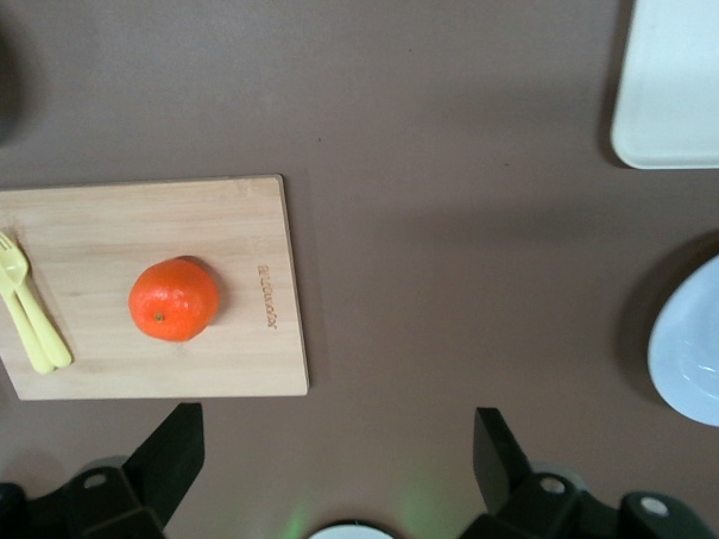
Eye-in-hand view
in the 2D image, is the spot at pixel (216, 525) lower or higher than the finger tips Lower
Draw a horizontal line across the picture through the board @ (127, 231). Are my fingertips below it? Yes
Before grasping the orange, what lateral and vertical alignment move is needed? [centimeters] Left: 15.8 cm, up: 0.7 cm
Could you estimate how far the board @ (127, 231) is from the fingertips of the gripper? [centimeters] About 35.7 cm
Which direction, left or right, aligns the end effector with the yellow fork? Left
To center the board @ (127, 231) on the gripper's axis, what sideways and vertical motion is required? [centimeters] Left: 21.8 cm, up: 6.4 cm
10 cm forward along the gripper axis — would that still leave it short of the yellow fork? Yes
